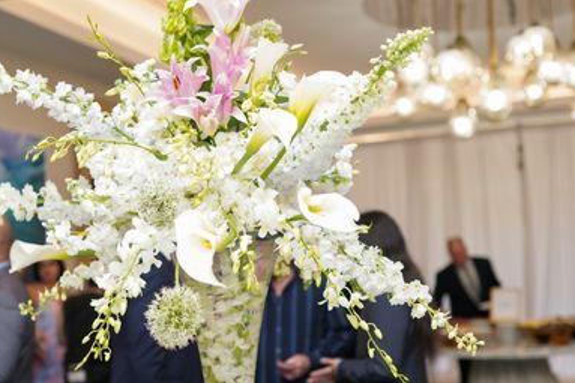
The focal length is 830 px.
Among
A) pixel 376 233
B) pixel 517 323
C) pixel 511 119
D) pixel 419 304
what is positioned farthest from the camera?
pixel 511 119

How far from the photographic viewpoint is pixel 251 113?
137cm

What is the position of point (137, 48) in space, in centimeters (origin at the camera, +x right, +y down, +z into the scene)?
(-120, -114, 662)

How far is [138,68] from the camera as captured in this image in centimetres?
145

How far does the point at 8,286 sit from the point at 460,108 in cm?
409

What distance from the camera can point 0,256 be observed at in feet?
9.94

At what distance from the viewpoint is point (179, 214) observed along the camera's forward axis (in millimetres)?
1299

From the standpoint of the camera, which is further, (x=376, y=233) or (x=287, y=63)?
(x=376, y=233)

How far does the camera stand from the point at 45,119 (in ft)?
21.1

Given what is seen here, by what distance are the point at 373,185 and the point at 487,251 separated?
1665 mm

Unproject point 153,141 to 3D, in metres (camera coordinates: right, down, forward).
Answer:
(-0.23, -0.08, 1.40)

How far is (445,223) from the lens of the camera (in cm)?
1059

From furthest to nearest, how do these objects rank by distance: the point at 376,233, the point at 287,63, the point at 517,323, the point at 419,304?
the point at 517,323 → the point at 376,233 → the point at 287,63 → the point at 419,304

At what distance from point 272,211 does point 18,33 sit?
489 centimetres

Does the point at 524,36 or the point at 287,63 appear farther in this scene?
the point at 524,36

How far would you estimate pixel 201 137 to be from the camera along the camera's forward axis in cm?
142

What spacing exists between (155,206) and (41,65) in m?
5.51

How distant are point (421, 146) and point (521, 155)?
1.22m

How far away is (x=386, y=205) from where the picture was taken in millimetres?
10860

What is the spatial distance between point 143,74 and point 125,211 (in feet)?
0.87

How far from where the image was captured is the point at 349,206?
50.3 inches

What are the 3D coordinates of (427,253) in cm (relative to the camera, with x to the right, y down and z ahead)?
(176, 78, 1059)
